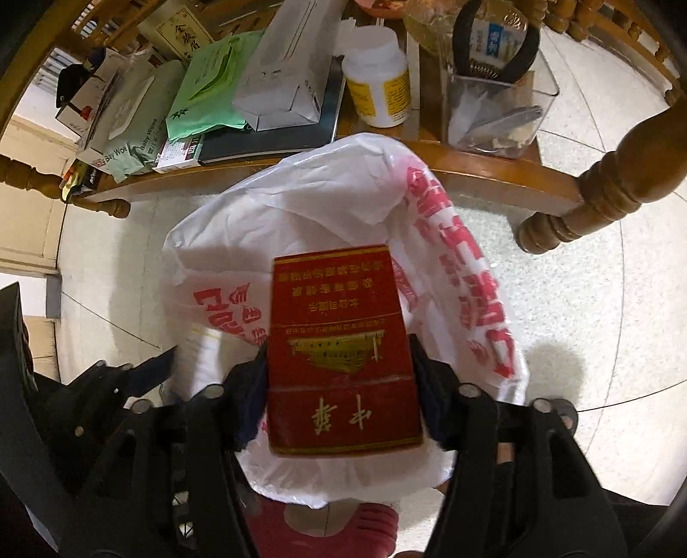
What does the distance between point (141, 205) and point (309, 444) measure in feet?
2.305

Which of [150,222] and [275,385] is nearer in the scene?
[275,385]

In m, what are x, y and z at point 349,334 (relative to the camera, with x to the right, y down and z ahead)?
(0.002, 0.022, 0.100)

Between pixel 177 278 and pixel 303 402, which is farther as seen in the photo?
pixel 177 278

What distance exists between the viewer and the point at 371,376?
9.1cm

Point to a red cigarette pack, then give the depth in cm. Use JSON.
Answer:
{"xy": [341, 348], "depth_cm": 9.7}

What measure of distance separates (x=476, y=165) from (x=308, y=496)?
28.1 centimetres

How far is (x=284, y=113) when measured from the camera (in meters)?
0.181

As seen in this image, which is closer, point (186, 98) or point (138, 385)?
point (138, 385)

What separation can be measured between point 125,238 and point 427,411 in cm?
76.3

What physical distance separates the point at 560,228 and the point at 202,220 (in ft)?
1.097

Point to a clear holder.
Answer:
[498,107]

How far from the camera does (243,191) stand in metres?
0.157

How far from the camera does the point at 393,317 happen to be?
10.1 cm

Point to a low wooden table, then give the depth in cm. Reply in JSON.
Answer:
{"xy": [472, 172], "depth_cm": 18.2}

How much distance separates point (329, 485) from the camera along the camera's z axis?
13.8 centimetres

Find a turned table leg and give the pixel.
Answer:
(601,189)

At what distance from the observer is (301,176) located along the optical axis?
162 millimetres

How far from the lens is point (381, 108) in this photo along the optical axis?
17.2 centimetres

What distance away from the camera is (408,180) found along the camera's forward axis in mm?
147

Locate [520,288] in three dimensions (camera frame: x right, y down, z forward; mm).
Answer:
(251, 18, 316)
